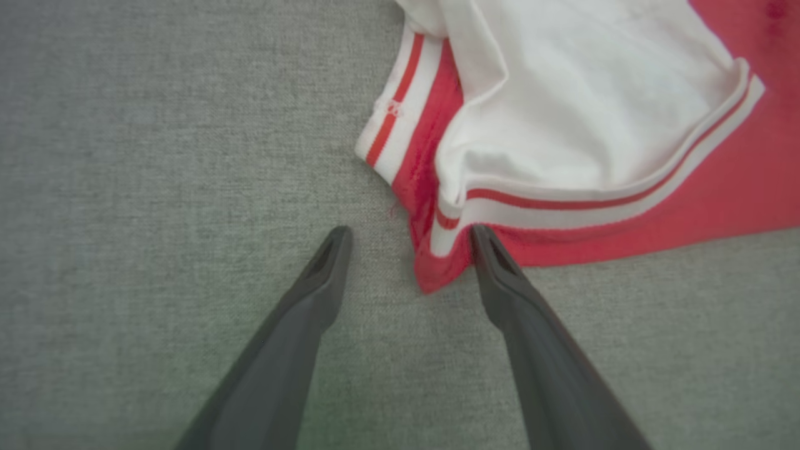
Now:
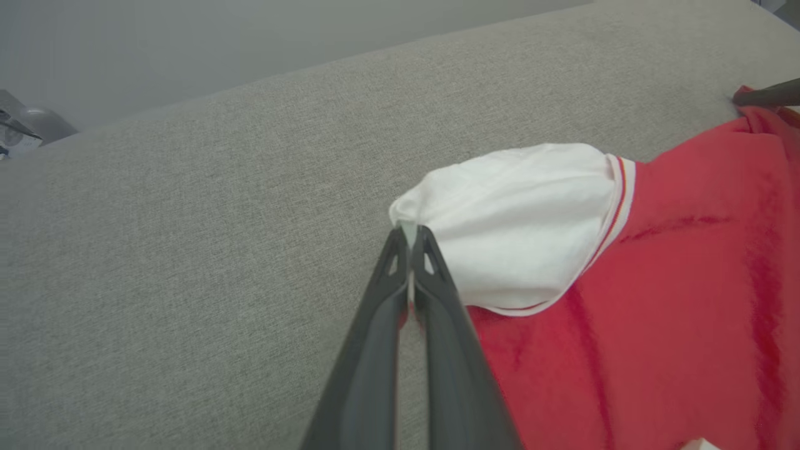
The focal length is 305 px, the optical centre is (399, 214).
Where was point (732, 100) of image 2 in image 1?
out of view
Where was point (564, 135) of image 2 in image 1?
out of view
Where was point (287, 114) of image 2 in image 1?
out of view
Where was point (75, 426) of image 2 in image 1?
out of view
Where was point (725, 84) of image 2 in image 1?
out of view
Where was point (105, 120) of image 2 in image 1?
out of view
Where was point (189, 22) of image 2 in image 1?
out of view
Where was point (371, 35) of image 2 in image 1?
out of view
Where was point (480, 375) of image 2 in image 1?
on the gripper
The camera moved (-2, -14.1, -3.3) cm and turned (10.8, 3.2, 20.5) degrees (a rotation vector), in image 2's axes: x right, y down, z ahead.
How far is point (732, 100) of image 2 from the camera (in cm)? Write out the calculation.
Match in image 1: out of view, so can't triangulate
Depth ~ 27.6 cm
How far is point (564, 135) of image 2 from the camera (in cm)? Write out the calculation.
Match in image 1: out of view, so can't triangulate
Depth ~ 24.0 cm
